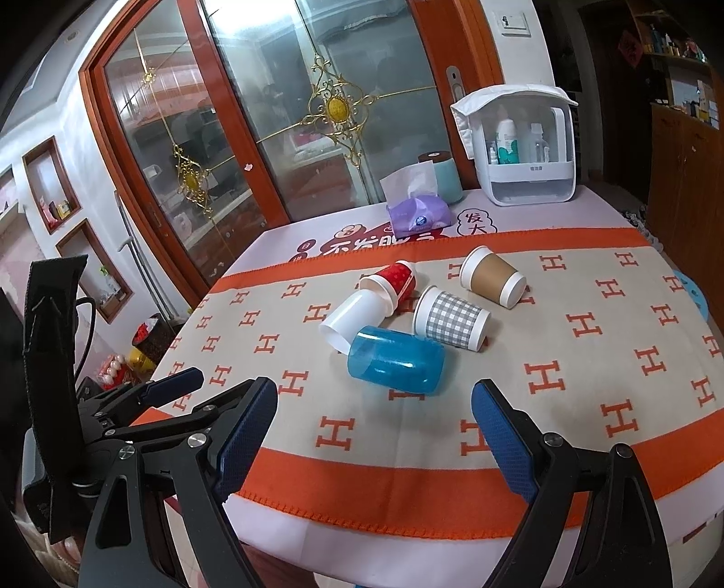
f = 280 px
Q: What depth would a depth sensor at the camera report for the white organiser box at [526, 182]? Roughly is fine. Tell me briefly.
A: I'd say 57 centimeters.
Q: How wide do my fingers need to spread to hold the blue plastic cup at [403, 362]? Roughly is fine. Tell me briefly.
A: 7 centimeters or so.
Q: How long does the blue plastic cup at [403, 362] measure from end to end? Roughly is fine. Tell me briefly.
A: Estimated 11 centimeters.
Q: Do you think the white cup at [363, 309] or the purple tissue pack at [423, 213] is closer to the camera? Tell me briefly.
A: The white cup, I think.
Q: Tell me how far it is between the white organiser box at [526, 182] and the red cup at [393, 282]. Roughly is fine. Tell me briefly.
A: Looks like 48 centimeters.
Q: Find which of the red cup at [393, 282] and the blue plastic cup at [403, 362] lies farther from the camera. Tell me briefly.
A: Farther: the red cup
